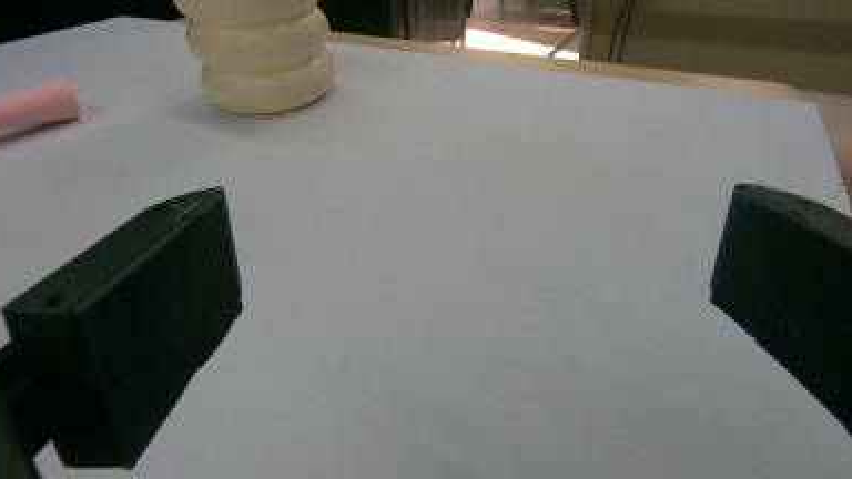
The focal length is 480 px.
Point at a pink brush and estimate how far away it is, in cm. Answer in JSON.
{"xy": [45, 105], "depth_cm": 34.8}
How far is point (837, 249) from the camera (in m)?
0.067
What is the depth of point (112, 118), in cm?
37.1
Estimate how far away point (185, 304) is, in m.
0.072
